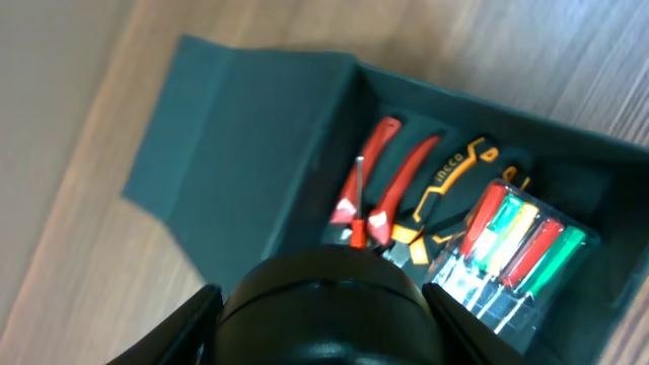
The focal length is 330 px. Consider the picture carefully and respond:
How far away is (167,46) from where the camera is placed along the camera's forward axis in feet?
1.223

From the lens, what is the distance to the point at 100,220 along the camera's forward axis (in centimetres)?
39.2

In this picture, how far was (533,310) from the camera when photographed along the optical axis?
21.6 cm

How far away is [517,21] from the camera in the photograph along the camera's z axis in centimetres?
25.2

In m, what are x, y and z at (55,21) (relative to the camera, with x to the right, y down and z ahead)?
(-0.290, -0.174, 0.351)

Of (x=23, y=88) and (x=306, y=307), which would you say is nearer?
(x=306, y=307)

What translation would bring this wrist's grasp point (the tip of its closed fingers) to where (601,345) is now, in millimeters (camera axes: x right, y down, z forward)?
(132, 43, 59)

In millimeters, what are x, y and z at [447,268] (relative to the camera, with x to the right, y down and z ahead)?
(88, 60, 234)

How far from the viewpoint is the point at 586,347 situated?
163mm

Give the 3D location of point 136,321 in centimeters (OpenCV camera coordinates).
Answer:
(-20.9, 15.4, 36.2)

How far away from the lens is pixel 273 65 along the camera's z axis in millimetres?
271

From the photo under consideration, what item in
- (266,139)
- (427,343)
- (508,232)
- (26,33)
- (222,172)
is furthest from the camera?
(26,33)

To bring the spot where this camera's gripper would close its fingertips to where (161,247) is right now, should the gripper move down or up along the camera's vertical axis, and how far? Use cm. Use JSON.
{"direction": "down", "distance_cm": 3.6}

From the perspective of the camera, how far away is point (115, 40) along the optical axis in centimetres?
40.4

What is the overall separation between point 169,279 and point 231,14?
28.8 cm

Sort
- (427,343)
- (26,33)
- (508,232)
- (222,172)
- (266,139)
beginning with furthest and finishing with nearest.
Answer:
(26,33), (222,172), (266,139), (508,232), (427,343)

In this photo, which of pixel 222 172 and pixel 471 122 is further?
pixel 222 172

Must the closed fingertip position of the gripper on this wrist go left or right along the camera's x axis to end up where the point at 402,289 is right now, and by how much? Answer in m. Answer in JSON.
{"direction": "right", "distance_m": 0.019}

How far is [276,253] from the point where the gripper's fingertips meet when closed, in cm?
13.3

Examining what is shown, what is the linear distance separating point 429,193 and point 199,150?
9.20 inches

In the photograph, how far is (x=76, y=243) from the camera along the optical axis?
0.403 meters

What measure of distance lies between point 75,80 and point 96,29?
6.6 centimetres

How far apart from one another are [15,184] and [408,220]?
0.447m

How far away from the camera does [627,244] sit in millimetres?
168

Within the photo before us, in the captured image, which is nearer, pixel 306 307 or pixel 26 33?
pixel 306 307

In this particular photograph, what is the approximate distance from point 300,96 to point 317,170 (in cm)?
5.4

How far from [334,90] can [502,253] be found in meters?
0.155
